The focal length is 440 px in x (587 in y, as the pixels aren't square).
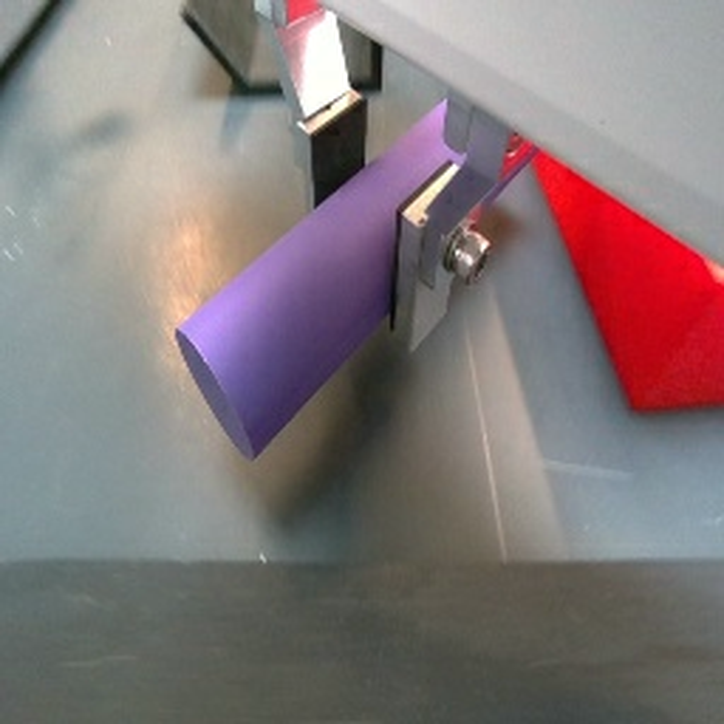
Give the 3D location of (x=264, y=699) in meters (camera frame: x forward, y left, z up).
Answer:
(0.077, 0.016, -0.045)

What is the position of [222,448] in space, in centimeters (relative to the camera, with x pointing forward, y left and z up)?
(14.9, 4.5, -2.2)

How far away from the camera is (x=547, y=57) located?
6.2 centimetres

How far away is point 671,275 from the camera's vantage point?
0.428 ft

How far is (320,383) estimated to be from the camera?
0.131 meters

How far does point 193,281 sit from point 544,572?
15.3 cm

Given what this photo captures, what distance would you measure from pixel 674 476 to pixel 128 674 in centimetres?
15.8

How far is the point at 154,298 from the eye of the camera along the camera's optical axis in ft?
0.597

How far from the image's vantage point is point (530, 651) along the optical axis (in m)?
0.088

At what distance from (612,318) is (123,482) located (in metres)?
0.176

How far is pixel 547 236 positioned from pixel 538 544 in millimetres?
109

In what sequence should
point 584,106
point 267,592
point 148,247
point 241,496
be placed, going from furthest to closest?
1. point 148,247
2. point 241,496
3. point 267,592
4. point 584,106

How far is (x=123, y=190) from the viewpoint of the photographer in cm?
21.6

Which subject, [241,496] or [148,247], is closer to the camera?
[241,496]

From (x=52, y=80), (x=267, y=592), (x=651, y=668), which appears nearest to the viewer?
(x=651, y=668)

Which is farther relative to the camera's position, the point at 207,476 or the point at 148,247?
the point at 148,247

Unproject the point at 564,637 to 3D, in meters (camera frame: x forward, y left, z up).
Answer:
(0.092, -0.044, -0.043)

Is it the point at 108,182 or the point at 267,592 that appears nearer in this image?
the point at 267,592

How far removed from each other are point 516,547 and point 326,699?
7.6 cm

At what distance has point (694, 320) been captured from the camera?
125mm

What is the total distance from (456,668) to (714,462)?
11.6 cm

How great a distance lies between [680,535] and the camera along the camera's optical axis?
0.433ft

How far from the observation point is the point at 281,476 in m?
0.144
